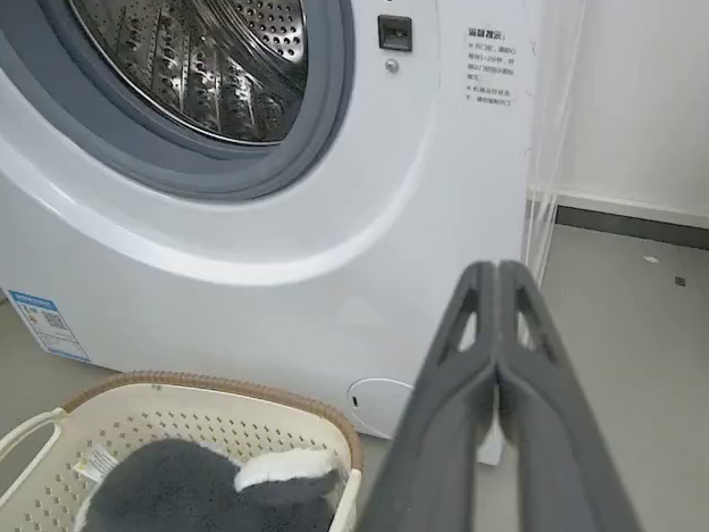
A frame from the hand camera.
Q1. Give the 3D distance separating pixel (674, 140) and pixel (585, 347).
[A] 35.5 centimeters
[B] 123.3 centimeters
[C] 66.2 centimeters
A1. [A]

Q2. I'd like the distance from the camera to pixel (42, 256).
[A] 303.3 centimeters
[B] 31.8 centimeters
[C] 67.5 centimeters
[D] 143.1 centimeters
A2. [C]

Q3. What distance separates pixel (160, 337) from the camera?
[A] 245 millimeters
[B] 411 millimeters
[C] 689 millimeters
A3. [C]

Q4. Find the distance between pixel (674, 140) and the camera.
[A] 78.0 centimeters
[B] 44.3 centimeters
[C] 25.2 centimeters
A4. [A]

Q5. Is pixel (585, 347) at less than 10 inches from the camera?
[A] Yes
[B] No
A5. [B]

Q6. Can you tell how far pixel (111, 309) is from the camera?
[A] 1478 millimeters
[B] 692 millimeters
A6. [B]

